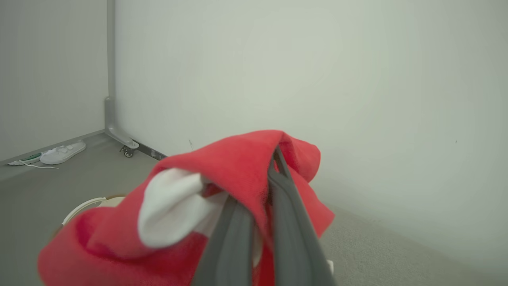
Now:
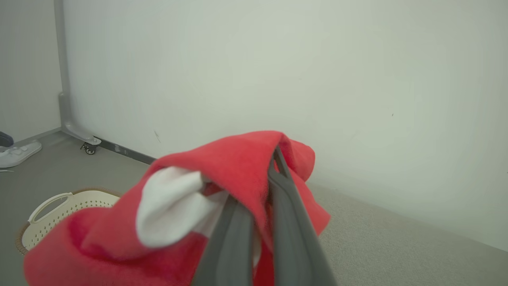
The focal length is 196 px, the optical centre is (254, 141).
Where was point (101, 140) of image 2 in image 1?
[139, 144]
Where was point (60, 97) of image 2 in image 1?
[106, 101]
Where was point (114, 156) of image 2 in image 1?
[150, 161]
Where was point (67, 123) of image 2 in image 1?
[110, 126]
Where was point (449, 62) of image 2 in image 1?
out of view
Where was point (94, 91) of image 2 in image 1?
[136, 98]
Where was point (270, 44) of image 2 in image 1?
[316, 55]
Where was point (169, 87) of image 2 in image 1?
[206, 97]
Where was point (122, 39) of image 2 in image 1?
[165, 48]
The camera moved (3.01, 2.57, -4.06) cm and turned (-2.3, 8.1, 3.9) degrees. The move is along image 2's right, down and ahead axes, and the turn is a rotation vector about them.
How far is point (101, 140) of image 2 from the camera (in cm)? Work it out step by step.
In image 1: (139, 144)
Lens distortion: small
Corrected for the turn = (139, 144) rotated by (2.3, -8.1, -3.9) degrees = (98, 146)
Shift in y = 146 - 140 = 6 px, too small to triangulate
Estimated depth: about 88.1 cm
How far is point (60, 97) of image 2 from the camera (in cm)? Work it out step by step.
In image 1: (106, 101)
Lens distortion: too large to triangulate
Estimated depth: about 80.4 cm
